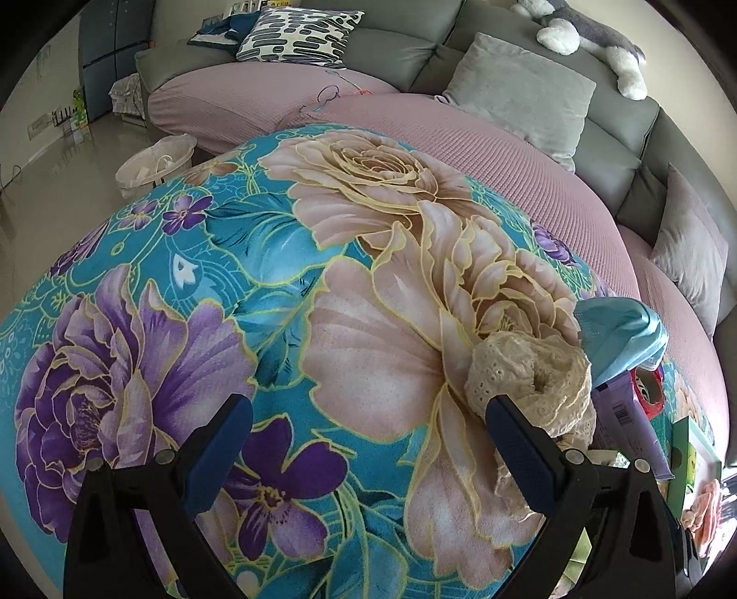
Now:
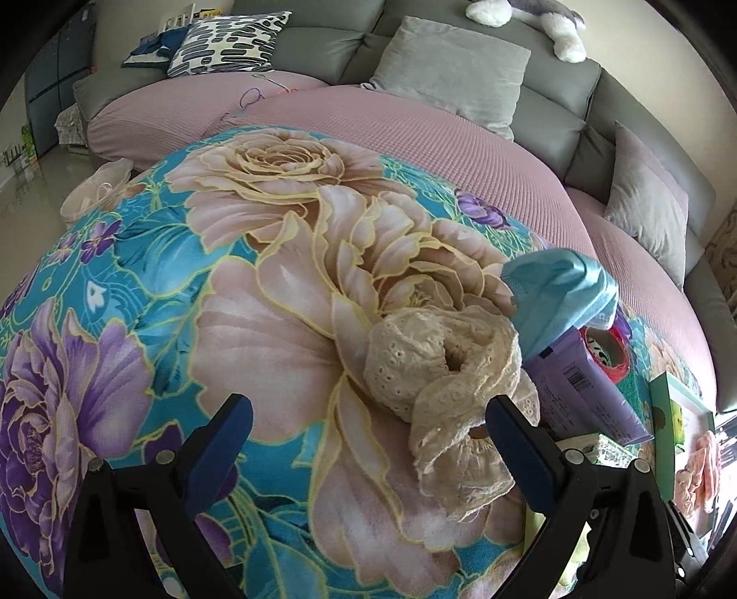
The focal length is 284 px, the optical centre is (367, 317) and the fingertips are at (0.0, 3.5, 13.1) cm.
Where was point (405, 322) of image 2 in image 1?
[503, 344]
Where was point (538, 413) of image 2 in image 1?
[592, 436]
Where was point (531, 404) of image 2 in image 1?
[590, 427]
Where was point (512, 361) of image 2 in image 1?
[585, 387]
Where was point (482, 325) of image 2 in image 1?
[560, 353]
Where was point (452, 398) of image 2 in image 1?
[539, 413]
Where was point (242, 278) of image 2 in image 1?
[357, 281]
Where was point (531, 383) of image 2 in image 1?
[593, 409]
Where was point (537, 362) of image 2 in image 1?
[594, 394]
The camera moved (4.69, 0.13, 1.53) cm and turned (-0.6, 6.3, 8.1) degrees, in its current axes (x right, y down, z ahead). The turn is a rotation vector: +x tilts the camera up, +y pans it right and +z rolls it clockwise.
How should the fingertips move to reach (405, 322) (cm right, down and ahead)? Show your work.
Match in image 1: (503, 344)
Lens distortion: too large to triangulate
Estimated depth ~ 14.5 cm
Right of the camera = (x - centre x) * depth / focal length = (405 - 367) * 14.5 / 284 = 1.9 cm
Down from the camera = (y - centre y) * depth / focal length = (322 - 317) * 14.5 / 284 = 0.3 cm
Offset = (right, down, depth) - fingertips = (1.9, 0.3, 14.5) - (0.0, 3.5, 13.1) = (1.9, -3.2, 1.4) cm
Between the fingers? no
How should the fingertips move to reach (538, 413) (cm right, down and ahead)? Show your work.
Match in image 1: (592, 436)
Lens distortion: too large to triangulate
Estimated depth ~ 12.4 cm
Right of the camera ~ 9.1 cm
Down from the camera ~ 5.1 cm
Offset = (right, down, depth) - fingertips = (9.1, 5.1, 12.4) - (0.0, 3.5, 13.1) = (9.1, 1.6, -0.7) cm
Between the fingers? no
